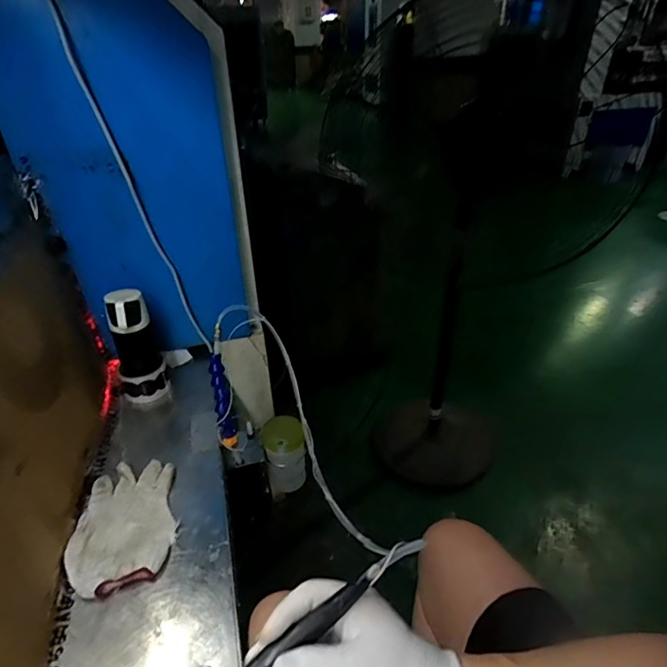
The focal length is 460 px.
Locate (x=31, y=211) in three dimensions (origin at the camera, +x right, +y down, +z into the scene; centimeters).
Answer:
(-46.3, -18.8, 69.8)

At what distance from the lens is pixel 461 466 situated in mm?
1658

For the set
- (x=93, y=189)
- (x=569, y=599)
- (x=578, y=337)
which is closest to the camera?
(x=93, y=189)

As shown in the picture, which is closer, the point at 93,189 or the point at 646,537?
the point at 93,189

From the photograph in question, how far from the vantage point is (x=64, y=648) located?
521 millimetres

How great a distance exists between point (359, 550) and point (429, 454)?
0.44m

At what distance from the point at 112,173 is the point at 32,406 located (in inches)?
14.55

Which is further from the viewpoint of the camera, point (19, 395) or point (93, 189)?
point (93, 189)

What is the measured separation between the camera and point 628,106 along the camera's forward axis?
7.570ft

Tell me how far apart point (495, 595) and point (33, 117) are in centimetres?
89.6

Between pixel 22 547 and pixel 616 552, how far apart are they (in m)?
1.46

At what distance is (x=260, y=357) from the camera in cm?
104.2

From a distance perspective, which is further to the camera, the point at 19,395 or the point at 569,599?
the point at 569,599

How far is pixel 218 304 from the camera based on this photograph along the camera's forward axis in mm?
934

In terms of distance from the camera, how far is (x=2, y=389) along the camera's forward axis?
1.794ft

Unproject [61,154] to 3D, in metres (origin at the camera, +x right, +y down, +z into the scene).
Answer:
(-0.412, -0.270, 0.689)

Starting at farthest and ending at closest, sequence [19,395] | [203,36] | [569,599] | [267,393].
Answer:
1. [569,599]
2. [267,393]
3. [203,36]
4. [19,395]

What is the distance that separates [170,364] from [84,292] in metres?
0.21

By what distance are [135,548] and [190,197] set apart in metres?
0.56

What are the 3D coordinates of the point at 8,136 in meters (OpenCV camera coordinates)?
(-0.469, -0.285, 0.657)

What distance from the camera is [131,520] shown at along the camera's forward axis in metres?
0.64

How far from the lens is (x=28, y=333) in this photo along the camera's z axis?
2.064 ft

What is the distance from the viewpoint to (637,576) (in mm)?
1255
